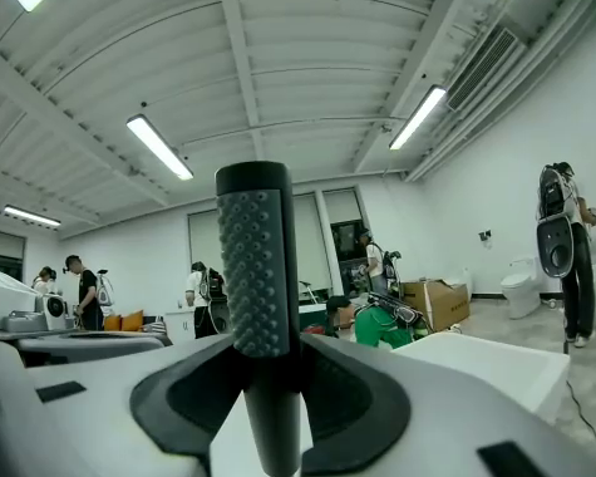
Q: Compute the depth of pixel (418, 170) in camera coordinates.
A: around 334.3 cm
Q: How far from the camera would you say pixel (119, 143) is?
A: around 161.8 cm
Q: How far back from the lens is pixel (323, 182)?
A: around 377.3 cm
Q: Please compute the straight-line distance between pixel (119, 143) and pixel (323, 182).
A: around 347.4 cm
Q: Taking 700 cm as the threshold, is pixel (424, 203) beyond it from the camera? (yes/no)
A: no
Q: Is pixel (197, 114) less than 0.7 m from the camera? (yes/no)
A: no
